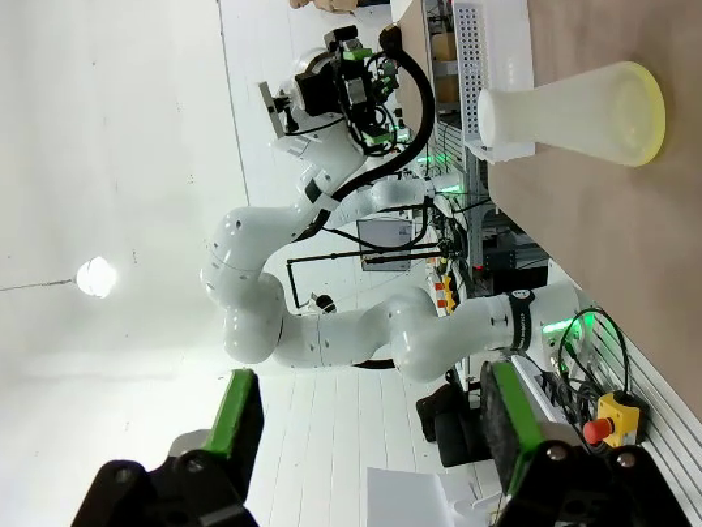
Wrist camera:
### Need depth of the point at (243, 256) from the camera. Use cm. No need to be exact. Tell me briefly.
The point at (243, 256) sits 74 centimeters from the camera.

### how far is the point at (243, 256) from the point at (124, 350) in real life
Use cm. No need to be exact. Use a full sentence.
The point at (243, 256) lies at a distance from the point at (124, 350) of about 381 centimeters.

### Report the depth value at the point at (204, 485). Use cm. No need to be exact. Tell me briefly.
The point at (204, 485) sits 9 centimeters from the camera.

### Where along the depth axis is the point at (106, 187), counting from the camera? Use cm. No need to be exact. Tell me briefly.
The scene depth at the point at (106, 187) is 411 centimeters.

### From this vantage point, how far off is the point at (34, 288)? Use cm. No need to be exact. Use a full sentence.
Relative to the camera, the point at (34, 288) sits at a depth of 391 centimeters.

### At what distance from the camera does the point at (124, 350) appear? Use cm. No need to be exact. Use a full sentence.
The image puts the point at (124, 350) at a depth of 395 centimeters.

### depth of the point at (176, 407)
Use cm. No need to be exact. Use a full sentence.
The range from the camera to the point at (176, 407) is 332 centimeters.

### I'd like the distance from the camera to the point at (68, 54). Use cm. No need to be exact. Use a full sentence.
The distance between the camera and the point at (68, 54) comes out to 355 centimeters.

